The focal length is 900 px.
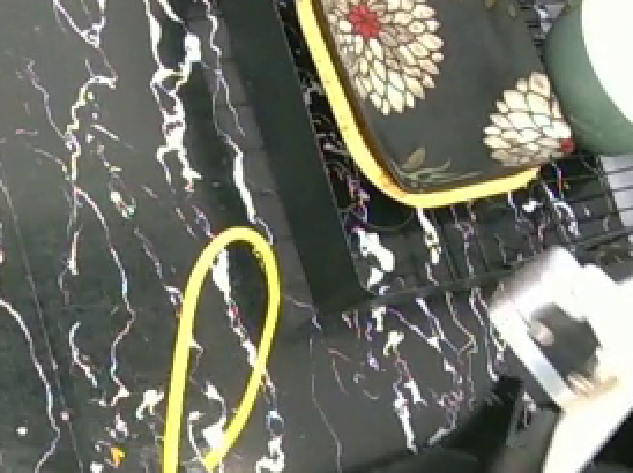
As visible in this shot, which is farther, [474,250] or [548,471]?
[474,250]

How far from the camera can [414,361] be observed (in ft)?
2.126

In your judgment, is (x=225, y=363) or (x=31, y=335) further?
(x=225, y=363)

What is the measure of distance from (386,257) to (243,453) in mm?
187

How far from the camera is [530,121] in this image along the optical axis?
0.725 meters

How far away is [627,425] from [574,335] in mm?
427

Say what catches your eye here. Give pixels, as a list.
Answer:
- yellow cable [271, 298]

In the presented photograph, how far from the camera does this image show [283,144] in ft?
2.017

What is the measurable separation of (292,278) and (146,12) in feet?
0.677

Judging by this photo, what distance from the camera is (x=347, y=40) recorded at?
0.655 meters

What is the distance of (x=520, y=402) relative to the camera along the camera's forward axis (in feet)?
1.143

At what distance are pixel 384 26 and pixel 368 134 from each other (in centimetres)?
10.0

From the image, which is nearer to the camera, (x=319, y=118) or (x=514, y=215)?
(x=319, y=118)

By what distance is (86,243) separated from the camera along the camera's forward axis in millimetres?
549

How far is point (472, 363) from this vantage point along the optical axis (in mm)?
674

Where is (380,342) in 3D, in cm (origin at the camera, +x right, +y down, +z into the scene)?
(4.3, 7.5, 63.7)

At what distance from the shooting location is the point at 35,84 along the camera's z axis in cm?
56.7

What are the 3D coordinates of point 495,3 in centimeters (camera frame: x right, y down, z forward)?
(13.3, -17.5, 74.3)
